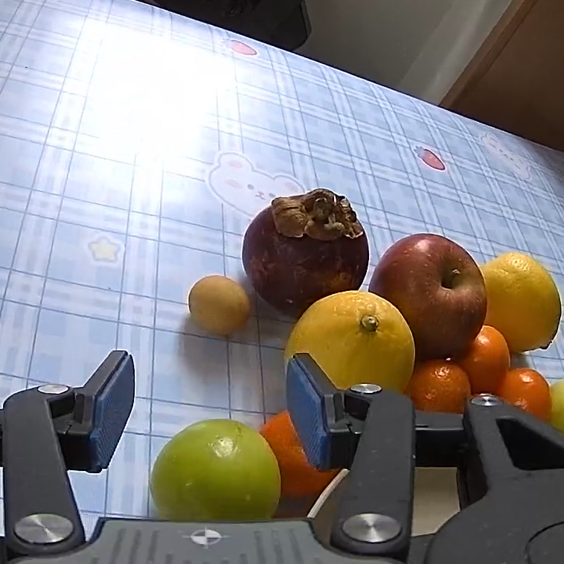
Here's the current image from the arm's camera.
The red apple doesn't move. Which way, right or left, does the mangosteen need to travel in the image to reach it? Right
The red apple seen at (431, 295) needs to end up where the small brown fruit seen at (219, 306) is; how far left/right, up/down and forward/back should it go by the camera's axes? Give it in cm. Left: 10.1 centimetres / down: 0.3 centimetres / back: 0.4 centimetres
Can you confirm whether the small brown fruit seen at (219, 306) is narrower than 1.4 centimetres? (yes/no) No
